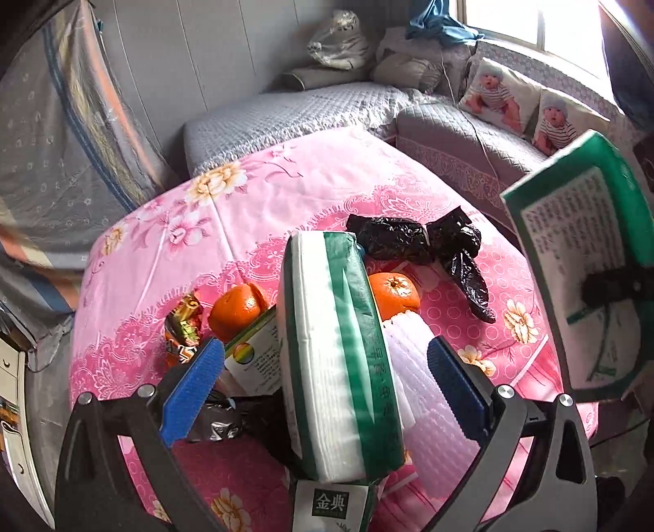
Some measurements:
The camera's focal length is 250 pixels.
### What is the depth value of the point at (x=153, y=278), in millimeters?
Approximately 308 millimeters.

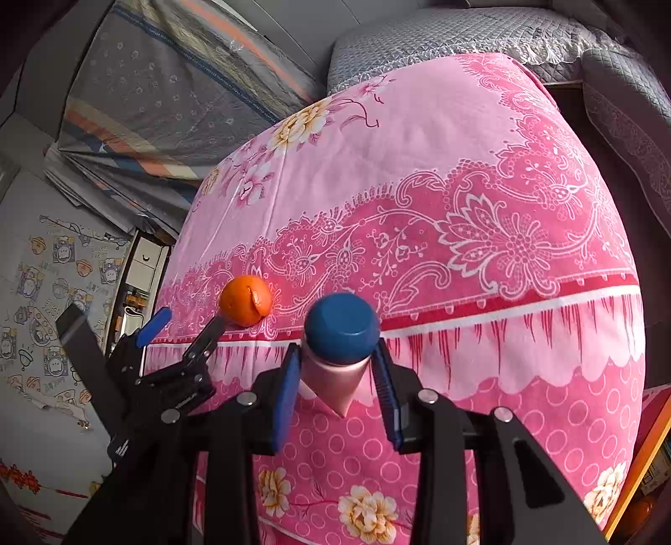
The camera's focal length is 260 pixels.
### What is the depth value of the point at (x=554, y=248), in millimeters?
Approximately 119 millimeters.

